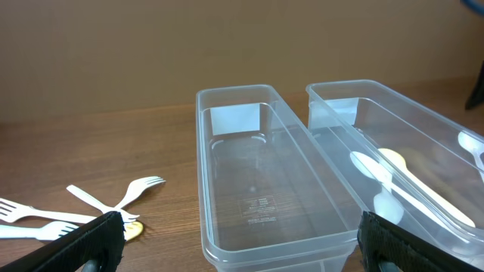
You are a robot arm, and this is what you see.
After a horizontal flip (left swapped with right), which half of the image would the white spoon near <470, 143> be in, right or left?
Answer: left
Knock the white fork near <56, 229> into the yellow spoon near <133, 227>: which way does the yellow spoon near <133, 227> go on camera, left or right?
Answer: right
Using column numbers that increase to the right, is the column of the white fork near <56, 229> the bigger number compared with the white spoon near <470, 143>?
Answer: no
